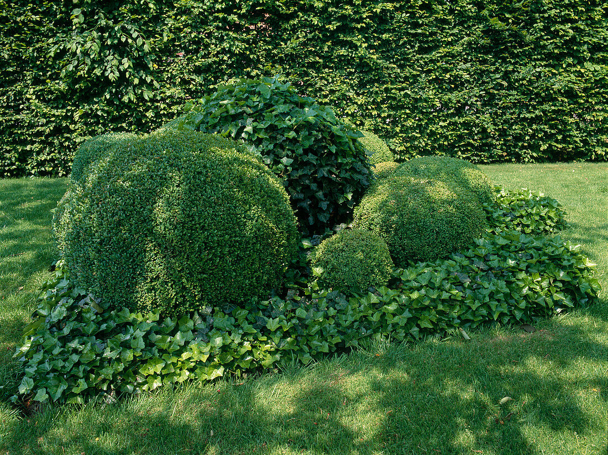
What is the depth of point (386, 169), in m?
5.07
